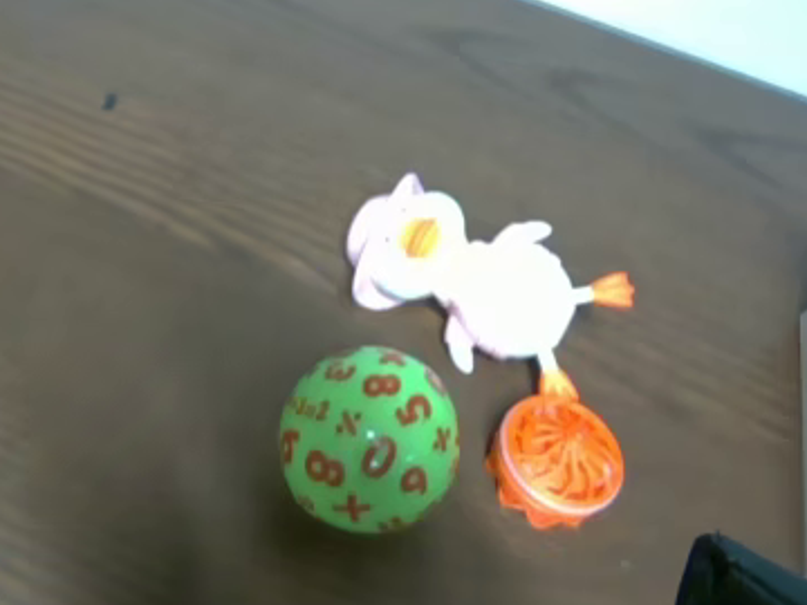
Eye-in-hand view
Prompt: what sideways move puts the gripper in line with the green ball, in cm?
Response: Right 1.6 centimeters.

Prompt: The green ball: how far in front of the fingers, along the direction the hand points, in cm?
Response: Around 12.8 centimeters.

